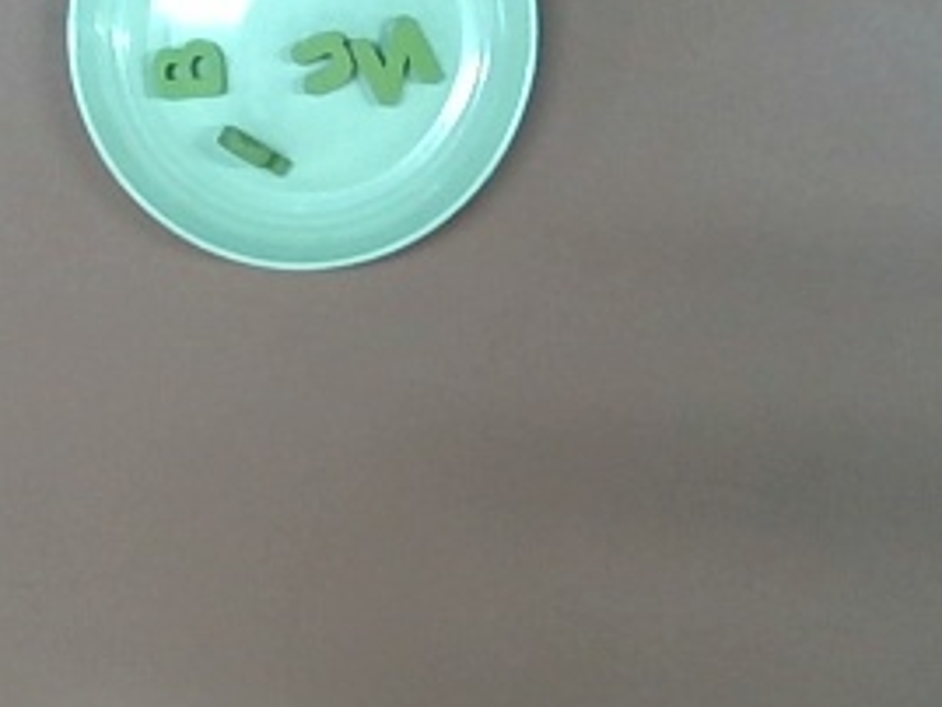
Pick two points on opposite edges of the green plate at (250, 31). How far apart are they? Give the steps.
Real span: about 19.9 cm
Endpoints: (71, 31), (537, 31)
Span in the image = 537 - 71 = 466 px
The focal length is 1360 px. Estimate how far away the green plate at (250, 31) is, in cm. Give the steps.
Depth = focal length * real span / span in the image = 1360 * 19.9 / 466 = 58.1 cm
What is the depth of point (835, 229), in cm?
60.2
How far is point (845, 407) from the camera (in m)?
0.615
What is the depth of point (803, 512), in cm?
62.4
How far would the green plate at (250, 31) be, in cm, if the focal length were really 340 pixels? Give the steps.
Depth = focal length * real span / span in the image = 340 * 19.9 / 466 = 14.5 cm
